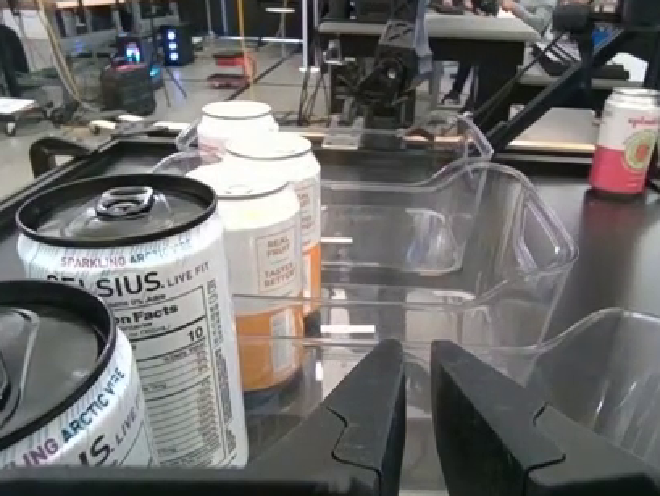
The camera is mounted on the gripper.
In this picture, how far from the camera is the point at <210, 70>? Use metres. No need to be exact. approx. 4.36 metres
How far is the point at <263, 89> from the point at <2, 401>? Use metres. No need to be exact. approx. 3.78 metres
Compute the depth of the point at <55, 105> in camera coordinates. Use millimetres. approx. 3568 millimetres
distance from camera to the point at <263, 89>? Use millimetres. approx. 3686 millimetres
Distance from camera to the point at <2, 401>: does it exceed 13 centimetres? nope
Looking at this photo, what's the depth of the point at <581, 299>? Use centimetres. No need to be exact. approx. 40 centimetres
